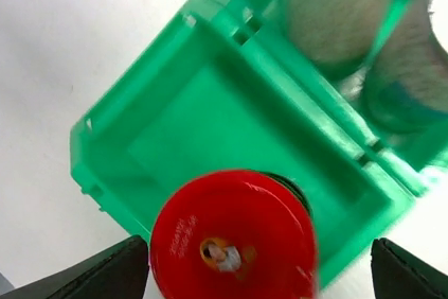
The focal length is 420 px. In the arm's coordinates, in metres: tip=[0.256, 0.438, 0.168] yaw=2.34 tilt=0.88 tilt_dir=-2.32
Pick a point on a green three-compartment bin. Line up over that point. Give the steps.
Green three-compartment bin: pixel (235, 99)
Spot straight below the gripper: (261, 244)
Error right in the image ≈ -0.033 m
Error up in the image ≈ 0.086 m
Image right, in the arm's axes = (cos(yaw), sin(yaw)) = (cos(2.34), sin(2.34)) = (-0.696, 0.718)
Image up, in the arm's axes = (-sin(yaw), cos(yaw)) = (-0.718, -0.696)
Move = error right × image right + error up × image up = -0.033 × (-0.696, 0.718) + 0.086 × (-0.718, -0.696) = (-0.039, -0.084) m
Target = tip + move = (0.256, 0.438) + (-0.039, -0.084) = (0.217, 0.354) m
Distance to move = √((-0.039)² + (-0.084)²) = 0.093 m
Lined up to begin with (within 0.02 m)? 0.093 ≥ 0.02, so no
